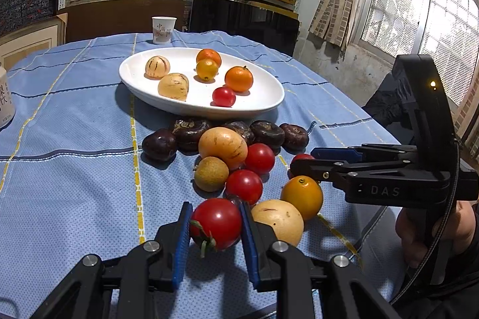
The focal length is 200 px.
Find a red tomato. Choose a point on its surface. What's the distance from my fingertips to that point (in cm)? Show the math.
Where the fingertips would meet: at (214, 211), depth ≈ 13.1 cm
Red tomato: at (244, 184), depth ≈ 15.4 cm
Ahead = object depth − fingertip depth = 15.4 − 13.1 = 2.3 cm
Right of the fingertips ≈ 2.3 cm
Down from the fingertips ≈ -1.5 cm
Distance = √(ahead² + right² + down²) = √(2.3² + 2.3² + (-1.5)²) = 3.6 cm
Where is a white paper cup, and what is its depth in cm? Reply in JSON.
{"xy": [163, 24], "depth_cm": 47.3}
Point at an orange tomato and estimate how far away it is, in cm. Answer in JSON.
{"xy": [238, 78], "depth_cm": 29.6}
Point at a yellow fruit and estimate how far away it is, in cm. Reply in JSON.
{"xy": [301, 191], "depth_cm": 14.9}
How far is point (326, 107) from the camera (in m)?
0.38
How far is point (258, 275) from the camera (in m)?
0.06
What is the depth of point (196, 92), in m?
0.29
